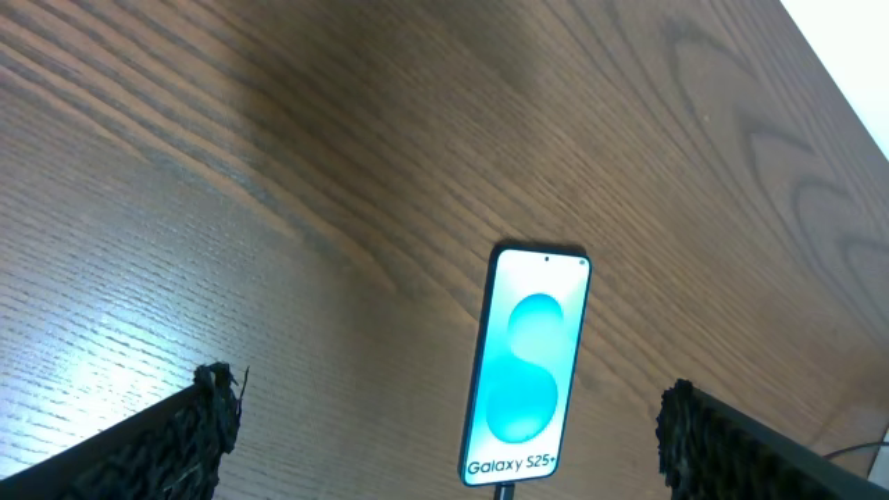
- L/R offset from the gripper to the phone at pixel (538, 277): Right by 58 mm
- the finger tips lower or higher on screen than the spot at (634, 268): Lower
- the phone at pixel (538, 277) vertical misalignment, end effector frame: Down by 70 mm
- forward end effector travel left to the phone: 182 mm
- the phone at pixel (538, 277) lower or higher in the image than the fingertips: Higher
